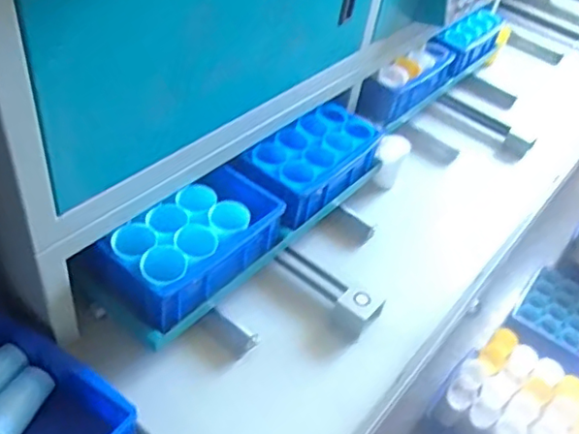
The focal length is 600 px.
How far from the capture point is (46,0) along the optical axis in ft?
1.91

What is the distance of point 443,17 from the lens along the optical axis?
1200 mm

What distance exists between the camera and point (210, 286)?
0.91 metres

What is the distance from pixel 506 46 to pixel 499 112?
12.10 inches

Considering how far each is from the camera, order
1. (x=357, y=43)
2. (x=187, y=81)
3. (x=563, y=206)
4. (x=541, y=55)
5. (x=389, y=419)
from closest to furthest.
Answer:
(x=187, y=81)
(x=357, y=43)
(x=389, y=419)
(x=541, y=55)
(x=563, y=206)

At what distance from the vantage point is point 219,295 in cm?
94.6

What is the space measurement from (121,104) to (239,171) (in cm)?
29.2

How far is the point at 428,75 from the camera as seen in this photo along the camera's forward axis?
132.4 cm

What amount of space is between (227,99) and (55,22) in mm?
315

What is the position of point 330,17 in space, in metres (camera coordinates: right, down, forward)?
(0.068, -0.330, 0.987)

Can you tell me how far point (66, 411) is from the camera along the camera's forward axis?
85.1cm

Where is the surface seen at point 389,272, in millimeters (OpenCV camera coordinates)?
(189, 105, 1118)

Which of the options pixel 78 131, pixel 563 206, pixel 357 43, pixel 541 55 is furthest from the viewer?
pixel 563 206

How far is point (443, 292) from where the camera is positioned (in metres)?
1.10

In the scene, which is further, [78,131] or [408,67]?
[408,67]

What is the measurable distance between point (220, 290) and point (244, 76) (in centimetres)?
33.2

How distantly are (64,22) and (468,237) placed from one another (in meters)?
0.86

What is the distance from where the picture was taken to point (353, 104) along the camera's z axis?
4.026 ft

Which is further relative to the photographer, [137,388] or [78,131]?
[137,388]

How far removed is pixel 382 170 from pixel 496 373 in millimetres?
568

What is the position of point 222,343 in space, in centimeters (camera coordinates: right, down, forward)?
(-10.5, 19.9, 94.1)

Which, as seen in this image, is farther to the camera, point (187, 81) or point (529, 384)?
point (529, 384)

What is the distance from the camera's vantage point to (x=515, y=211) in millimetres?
1260
